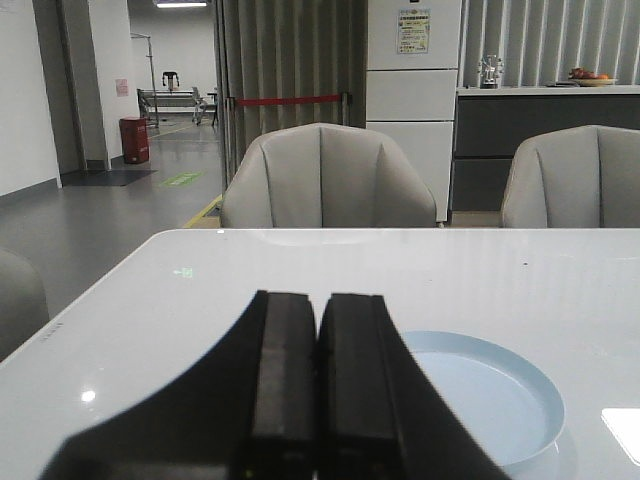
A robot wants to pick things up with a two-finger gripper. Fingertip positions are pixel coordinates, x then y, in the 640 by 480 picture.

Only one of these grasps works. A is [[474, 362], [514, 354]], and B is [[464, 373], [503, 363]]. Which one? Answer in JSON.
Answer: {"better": "A", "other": "finger_hits_object"}

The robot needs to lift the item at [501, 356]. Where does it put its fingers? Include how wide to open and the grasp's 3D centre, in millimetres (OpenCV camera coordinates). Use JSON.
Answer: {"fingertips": [[473, 364], [530, 359]], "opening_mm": 59, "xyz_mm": [177, 140, 482]}

